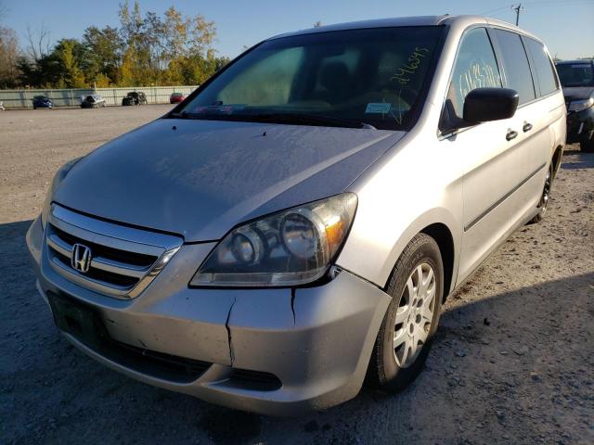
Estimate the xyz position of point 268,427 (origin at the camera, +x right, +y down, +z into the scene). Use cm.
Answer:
(-12, 88, 205)

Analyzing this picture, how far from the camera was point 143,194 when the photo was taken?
193cm

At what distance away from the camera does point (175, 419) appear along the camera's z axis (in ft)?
6.91

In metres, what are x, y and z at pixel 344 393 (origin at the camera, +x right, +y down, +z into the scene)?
(0.18, 0.63, 1.77)

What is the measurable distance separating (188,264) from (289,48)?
6.81 ft

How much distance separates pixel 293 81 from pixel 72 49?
2610 inches

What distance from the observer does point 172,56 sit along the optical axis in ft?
219

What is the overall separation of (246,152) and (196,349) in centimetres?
92

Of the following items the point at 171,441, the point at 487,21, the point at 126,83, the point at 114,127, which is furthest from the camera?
the point at 126,83

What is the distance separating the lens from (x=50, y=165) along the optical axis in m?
8.21

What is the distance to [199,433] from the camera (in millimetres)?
2023

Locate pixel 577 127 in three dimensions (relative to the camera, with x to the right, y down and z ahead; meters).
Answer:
(4.93, -1.67, 8.43)

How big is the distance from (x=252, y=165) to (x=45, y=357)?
5.28 feet

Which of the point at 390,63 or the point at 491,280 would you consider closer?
the point at 390,63

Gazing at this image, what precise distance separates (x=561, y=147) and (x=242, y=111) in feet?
11.6

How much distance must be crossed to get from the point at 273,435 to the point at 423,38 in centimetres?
218

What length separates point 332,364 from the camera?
5.53 feet

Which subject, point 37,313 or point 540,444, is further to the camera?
point 37,313

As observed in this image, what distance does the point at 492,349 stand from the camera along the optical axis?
8.49 ft

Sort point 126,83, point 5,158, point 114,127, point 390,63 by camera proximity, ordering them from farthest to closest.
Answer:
point 126,83, point 114,127, point 5,158, point 390,63

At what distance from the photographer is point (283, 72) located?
10.3 feet

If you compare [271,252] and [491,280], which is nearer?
[271,252]

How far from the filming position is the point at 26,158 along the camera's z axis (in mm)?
9180
